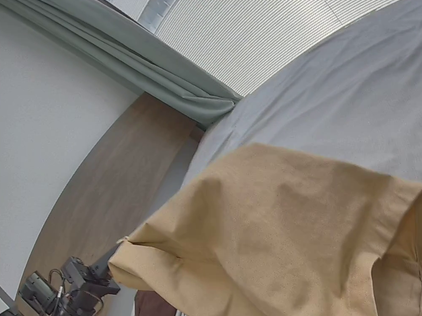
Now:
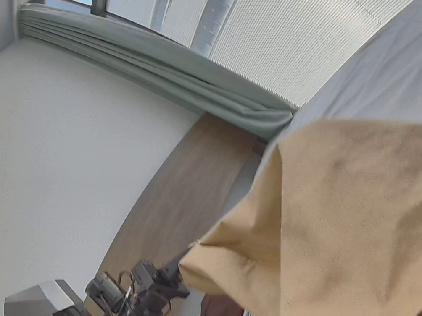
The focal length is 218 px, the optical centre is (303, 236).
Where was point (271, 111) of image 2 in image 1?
[212, 98]
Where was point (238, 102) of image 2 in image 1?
[180, 85]
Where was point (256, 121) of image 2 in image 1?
[196, 107]
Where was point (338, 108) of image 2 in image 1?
[276, 112]
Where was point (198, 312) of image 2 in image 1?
[131, 306]
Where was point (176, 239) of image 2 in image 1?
[106, 229]
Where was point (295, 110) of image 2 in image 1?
[237, 100]
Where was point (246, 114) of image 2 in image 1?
[186, 98]
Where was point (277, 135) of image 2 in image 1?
[214, 126]
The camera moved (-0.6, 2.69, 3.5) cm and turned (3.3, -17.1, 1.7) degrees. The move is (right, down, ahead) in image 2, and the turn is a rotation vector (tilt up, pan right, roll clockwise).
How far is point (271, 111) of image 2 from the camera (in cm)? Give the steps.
Match in image 1: (212, 98)
Lens distortion: too large to triangulate
Depth ≈ 115.7 cm
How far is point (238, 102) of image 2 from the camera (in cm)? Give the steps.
Match in image 1: (180, 85)
Lens distortion: too large to triangulate
Depth ≈ 111.6 cm
